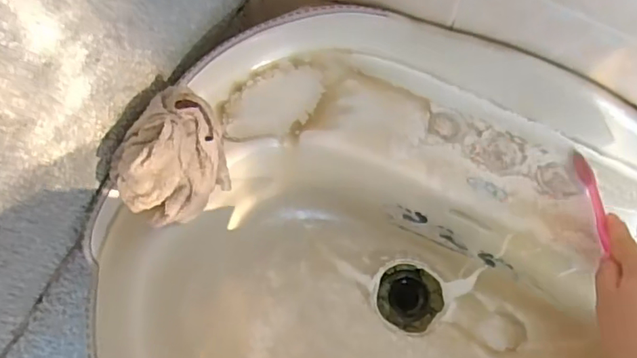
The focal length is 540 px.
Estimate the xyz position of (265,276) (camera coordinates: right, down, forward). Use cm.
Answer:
(-5.3, 9.7, 54.0)

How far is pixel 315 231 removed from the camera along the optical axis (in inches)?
21.98

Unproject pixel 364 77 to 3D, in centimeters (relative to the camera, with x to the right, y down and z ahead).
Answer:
(4.2, -9.1, 48.5)

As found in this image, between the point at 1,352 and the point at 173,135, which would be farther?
the point at 1,352

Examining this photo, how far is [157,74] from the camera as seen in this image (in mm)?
451

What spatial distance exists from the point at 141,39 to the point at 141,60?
1.8 centimetres

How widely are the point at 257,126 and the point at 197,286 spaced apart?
15.3cm

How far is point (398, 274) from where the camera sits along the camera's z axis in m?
0.571

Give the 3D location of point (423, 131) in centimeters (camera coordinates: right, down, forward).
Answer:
(9.1, -4.1, 46.8)

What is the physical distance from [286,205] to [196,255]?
0.106 m

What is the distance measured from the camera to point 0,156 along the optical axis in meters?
0.317

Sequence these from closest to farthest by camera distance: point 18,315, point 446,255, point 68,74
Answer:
point 68,74 → point 18,315 → point 446,255

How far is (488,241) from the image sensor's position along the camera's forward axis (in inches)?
19.33

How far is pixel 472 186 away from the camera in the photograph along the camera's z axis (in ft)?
1.473

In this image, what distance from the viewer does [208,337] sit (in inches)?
18.90

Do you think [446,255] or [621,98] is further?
[446,255]

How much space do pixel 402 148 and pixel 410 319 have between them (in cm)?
19.8

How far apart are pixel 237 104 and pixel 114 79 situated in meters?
0.118

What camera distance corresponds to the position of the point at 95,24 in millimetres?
344

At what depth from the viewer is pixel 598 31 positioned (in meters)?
0.385

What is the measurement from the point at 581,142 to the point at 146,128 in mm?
357

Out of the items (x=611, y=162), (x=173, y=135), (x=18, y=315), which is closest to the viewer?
(x=173, y=135)
